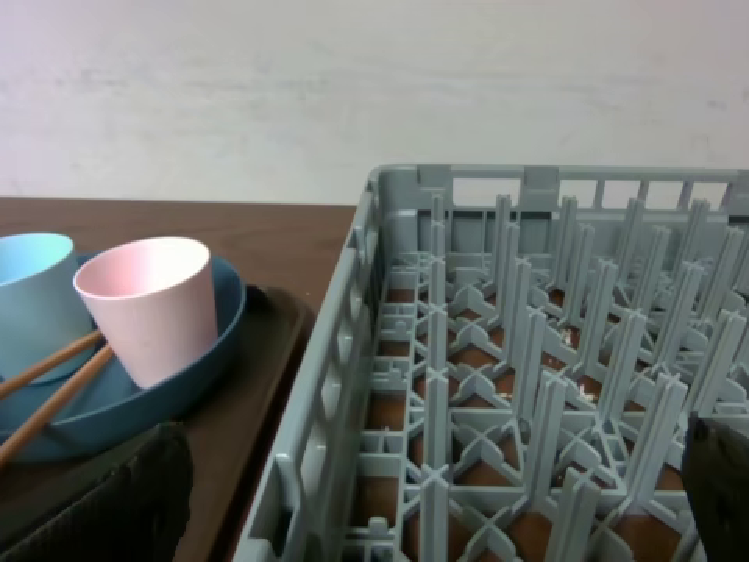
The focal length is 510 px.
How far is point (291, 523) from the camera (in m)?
0.181
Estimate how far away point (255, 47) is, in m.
0.531
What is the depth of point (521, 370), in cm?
30.6
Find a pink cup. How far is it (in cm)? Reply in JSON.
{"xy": [147, 317], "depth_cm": 28.9}
